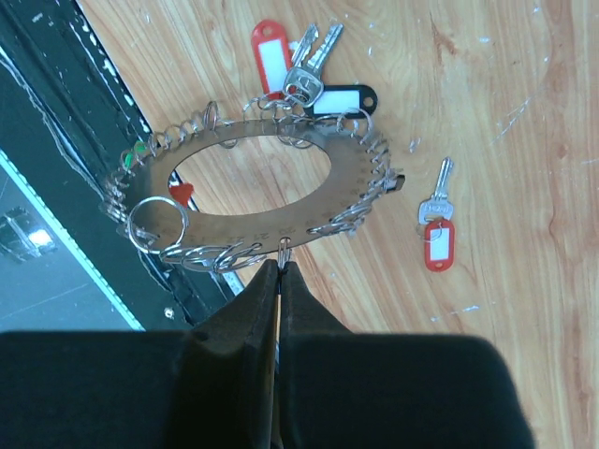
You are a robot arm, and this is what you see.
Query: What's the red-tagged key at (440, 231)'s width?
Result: about 0.022 m
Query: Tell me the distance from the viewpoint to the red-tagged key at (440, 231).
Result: about 0.279 m
